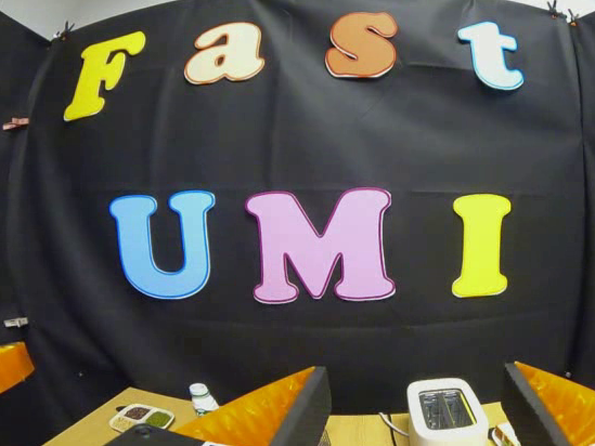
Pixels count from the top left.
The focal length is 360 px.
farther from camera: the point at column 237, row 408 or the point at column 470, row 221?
the point at column 470, row 221
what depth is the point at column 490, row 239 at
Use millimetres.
~818 mm
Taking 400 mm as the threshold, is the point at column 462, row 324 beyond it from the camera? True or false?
true
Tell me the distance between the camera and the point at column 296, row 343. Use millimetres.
~896 mm
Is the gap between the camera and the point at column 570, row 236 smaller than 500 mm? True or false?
false
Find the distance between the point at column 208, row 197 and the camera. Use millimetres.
~938 mm
